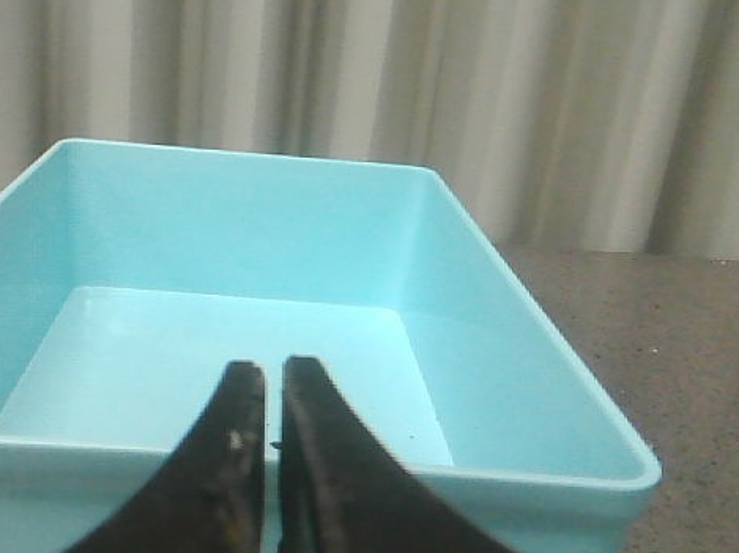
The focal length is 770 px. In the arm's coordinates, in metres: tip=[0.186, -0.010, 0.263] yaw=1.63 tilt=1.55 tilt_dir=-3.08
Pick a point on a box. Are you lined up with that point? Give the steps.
Box: pixel (2, 400)
Going straight down, the gripper lands: below the picture
Error right in the picture ≈ -0.106 m
Error up in the picture ≈ 0.232 m
Picture right, in the arm's axes = (cos(yaw), sin(yaw)) = (cos(1.63), sin(1.63)) = (-0.059, 0.998)
Picture up, in the arm's axes = (-sin(yaw), cos(yaw)) = (-0.998, -0.059)
Move = error right × picture right + error up × picture up = -0.106 × (-0.059, 0.998) + 0.232 × (-0.998, -0.059) = (-0.225, -0.119) m
New position = tip + move = (0.186, -0.010) + (-0.225, -0.119) = (-0.039, -0.129) m
Length of the move = √((-0.225)² + (-0.119)²) = 0.255 m
Lined up (within 0.02 m)? 0.255 ≥ 0.02, so no
